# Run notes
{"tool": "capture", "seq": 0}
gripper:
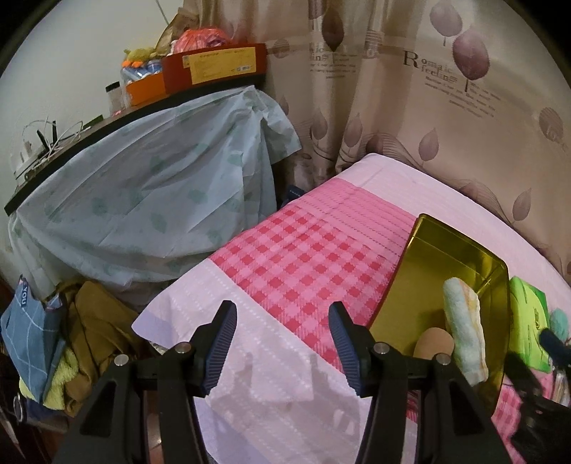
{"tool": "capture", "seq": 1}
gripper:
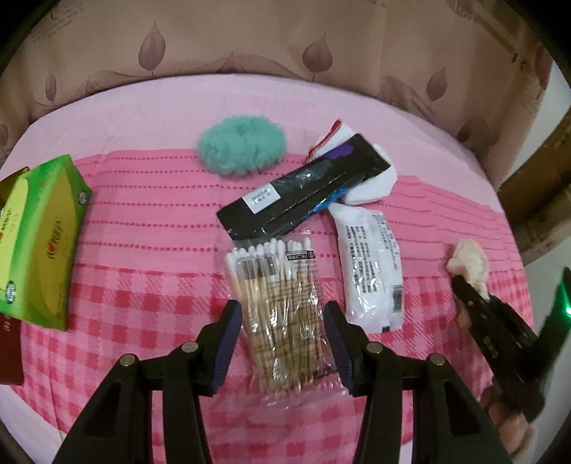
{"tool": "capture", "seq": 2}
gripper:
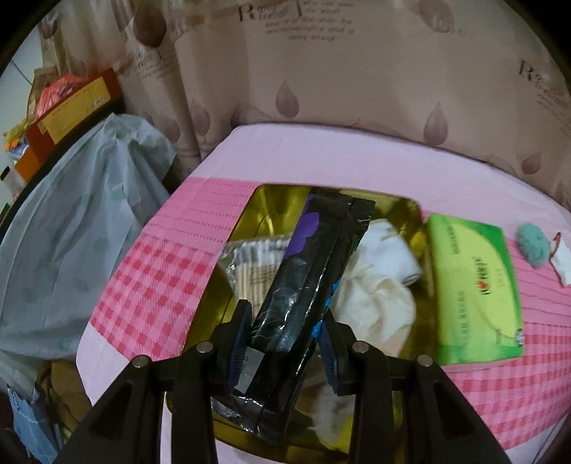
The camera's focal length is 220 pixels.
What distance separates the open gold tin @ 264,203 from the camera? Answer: 0.244 m.
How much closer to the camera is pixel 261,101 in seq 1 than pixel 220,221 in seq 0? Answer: 0.454 m.
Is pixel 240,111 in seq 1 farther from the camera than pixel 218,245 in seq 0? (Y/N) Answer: N.
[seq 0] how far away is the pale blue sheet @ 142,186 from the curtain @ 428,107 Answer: 0.785 m.
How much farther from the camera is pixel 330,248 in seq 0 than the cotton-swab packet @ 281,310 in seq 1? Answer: 0.164 m.
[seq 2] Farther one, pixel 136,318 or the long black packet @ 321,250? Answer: Pixel 136,318.
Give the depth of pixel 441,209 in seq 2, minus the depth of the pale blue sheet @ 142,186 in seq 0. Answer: -0.286 m.
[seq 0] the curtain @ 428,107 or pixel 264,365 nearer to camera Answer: Pixel 264,365.
